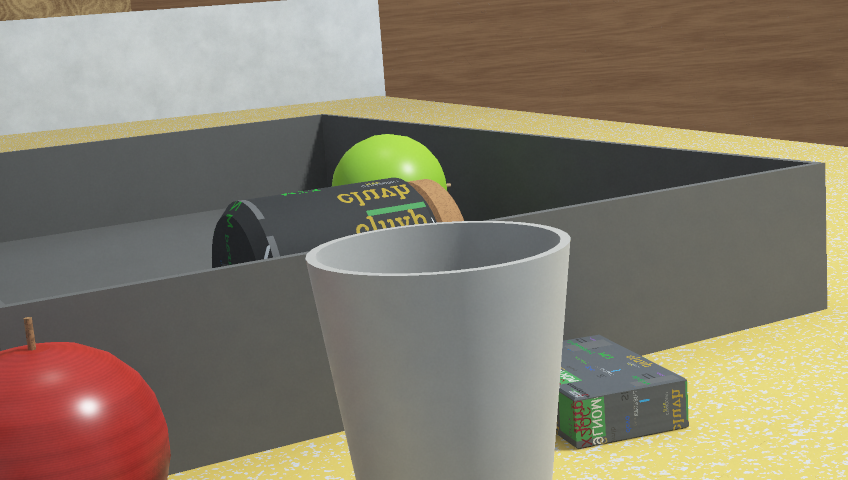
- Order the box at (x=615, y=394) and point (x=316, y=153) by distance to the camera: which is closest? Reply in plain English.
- The box at (x=615, y=394) is closer to the camera.
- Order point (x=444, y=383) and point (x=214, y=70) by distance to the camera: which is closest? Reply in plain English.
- Point (x=444, y=383) is closer to the camera.
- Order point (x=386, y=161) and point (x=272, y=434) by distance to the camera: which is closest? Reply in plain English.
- Point (x=272, y=434) is closer to the camera.
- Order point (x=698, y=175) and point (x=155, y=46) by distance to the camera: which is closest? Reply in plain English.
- Point (x=698, y=175) is closer to the camera.
